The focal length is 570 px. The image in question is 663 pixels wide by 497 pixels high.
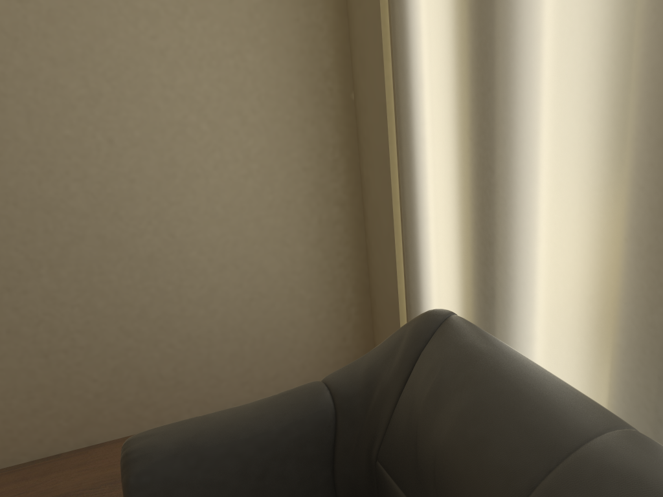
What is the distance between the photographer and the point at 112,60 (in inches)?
82.3

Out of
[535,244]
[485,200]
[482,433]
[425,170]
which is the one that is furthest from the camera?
[425,170]

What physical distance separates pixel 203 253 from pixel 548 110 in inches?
62.1

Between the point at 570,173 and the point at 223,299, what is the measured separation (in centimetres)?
166

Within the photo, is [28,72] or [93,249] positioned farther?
[93,249]

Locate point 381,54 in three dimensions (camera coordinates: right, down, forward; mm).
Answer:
(177, -691, 2047)

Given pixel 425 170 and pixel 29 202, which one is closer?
pixel 425 170

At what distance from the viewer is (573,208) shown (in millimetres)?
1194

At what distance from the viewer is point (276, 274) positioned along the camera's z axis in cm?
252

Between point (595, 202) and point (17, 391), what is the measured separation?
89.0 inches

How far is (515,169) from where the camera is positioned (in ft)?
4.47

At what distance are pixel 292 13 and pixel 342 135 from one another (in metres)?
0.52

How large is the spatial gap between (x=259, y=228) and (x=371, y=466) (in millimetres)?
1269

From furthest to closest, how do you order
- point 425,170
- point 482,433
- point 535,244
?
point 425,170 → point 535,244 → point 482,433

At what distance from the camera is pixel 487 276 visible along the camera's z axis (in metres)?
1.58

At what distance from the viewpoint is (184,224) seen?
92.1 inches

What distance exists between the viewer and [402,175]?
6.63 feet

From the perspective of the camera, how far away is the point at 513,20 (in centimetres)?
127

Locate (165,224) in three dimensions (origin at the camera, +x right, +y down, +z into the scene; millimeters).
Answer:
(-670, -95, 2317)

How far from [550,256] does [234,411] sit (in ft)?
2.91

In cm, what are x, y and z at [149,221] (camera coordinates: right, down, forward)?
(-73, -11, 230)

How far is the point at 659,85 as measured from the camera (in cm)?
94

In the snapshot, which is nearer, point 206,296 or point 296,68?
point 296,68
